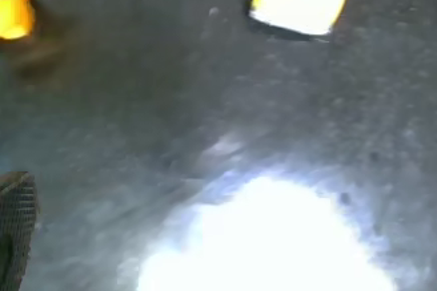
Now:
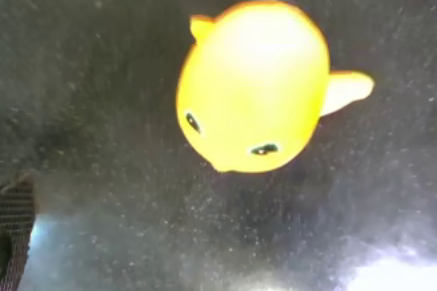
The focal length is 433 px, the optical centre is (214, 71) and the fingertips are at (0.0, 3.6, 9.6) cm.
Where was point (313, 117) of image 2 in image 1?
out of view
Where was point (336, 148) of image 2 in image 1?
[56, 41]
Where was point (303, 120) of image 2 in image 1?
out of view
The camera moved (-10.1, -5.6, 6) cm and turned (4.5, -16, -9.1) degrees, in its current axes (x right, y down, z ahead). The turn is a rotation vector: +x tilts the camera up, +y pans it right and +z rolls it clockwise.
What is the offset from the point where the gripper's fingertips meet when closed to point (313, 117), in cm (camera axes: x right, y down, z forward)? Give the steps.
In image 1: out of view, so can't triangulate
Depth ≈ 18.0 cm
Right of the camera = (x − centre x) × depth ÷ focal length = (313 − 214) × 18.0 ÷ 433 = 4.1 cm
Down from the camera = (y − centre y) × depth ÷ focal length = (117 − 71) × 18.0 ÷ 433 = 1.9 cm
Offset = (right, down, depth) − fingertips = (4.1, 1.9, 18.0) − (0.0, 3.6, 9.6) = (4.1, -1.7, 8.4) cm
Between the fingers? no
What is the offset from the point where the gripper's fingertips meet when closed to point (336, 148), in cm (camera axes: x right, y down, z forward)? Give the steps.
In image 1: (56, 41)
Lens distortion: small
With the camera's turn undone = (56, 41) rotated by (-4.5, 16, 9.1) degrees = (187, 62)
Parallax in x = 187 − 336 = -149 px
Pixels from centre = 187 − 214 = -27 px
Depth = (focal length × move right − pixels from centre × move ahead) ÷ parallax = (433 × (-10.1) − (-27) × 6) ÷ (-149) = (-4373.3 − (-162)) ÷ (-149) = -4211.3 ÷ (-149) = 28.3 cm
Right of the camera = (x − centre x) × depth ÷ focal length = (336 − 214) × 28.3 ÷ 433 = 8.0 cm
Down from the camera = (y − centre y) × depth ÷ focal length = (148 − 71) × 28.3 ÷ 433 = 5.0 cm
Offset = (right, down, depth) − fingertips = (8.0, 5.0, 28.3) − (0.0, 3.6, 9.6) = (8.0, 1.4, 18.7) cm
Between the fingers? no
